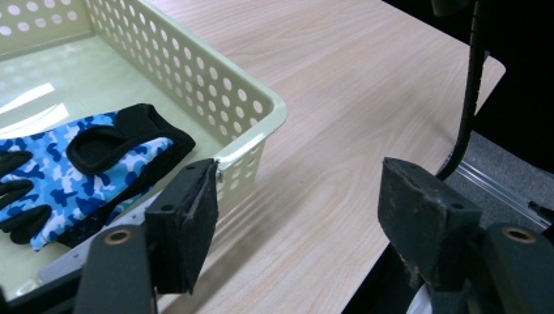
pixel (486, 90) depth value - 401 millimetres.
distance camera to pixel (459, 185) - 1138 millimetres.
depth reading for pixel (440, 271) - 71 millimetres.
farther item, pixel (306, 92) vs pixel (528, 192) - Pixel (528, 192).
